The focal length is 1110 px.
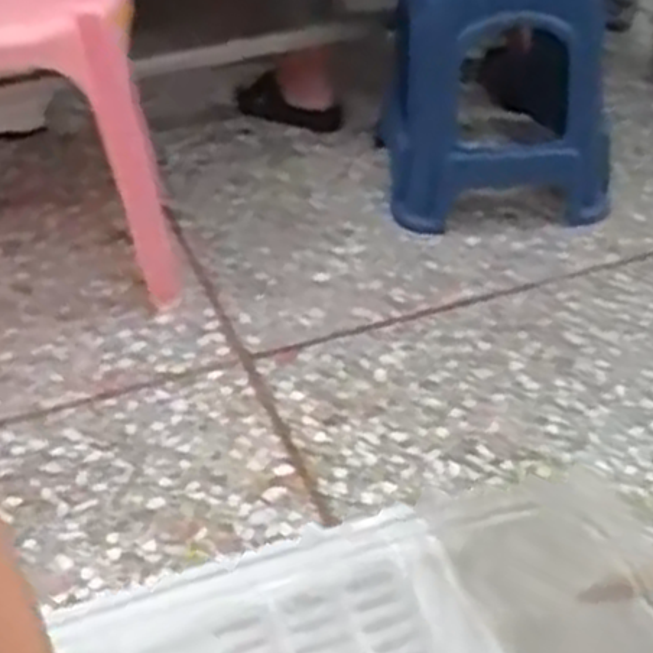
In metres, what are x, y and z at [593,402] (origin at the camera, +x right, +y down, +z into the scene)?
(0.345, 0.099, 1.414)

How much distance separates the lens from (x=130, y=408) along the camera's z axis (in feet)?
4.761

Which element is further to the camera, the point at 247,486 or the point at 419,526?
the point at 247,486

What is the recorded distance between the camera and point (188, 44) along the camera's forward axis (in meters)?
2.022

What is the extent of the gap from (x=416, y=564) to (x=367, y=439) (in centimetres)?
69.2

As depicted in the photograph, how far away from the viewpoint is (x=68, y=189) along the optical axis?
6.401 feet

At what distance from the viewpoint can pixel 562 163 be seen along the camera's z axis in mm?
1703

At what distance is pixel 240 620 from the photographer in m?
0.669

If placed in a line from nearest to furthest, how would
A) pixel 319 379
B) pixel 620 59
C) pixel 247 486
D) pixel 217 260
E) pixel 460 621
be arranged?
pixel 460 621 < pixel 247 486 < pixel 319 379 < pixel 217 260 < pixel 620 59

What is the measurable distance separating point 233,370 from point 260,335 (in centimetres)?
8.0

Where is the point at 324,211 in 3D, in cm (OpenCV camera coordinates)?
(-0.3, -18.4, 181.2)

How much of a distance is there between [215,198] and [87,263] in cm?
24.9

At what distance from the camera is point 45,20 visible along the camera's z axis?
1.472 meters

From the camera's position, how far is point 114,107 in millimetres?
1486

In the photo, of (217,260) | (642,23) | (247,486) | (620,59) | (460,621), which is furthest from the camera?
(642,23)

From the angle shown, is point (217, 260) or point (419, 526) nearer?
point (419, 526)

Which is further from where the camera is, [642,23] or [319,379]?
[642,23]

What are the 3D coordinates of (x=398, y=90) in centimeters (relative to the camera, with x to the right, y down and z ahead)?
(11.6, -37.6, 179.9)

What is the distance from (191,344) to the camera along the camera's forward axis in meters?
1.550

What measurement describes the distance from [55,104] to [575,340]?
103.5 centimetres

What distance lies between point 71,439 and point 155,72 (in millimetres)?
897

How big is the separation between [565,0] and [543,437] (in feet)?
2.017

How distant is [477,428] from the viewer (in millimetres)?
1399
